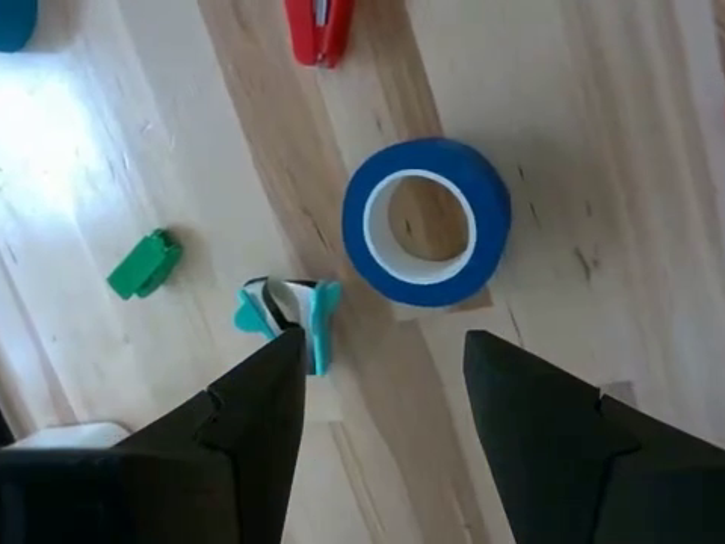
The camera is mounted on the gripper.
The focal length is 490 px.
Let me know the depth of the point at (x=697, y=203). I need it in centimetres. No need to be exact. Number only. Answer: 17
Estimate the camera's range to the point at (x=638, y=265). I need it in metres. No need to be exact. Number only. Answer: 0.18
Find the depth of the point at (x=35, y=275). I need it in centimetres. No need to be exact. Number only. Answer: 31
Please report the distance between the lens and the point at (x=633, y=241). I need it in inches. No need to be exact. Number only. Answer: 7
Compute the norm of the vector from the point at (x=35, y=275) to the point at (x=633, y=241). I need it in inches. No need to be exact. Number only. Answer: 14
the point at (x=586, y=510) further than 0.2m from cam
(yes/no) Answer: No.
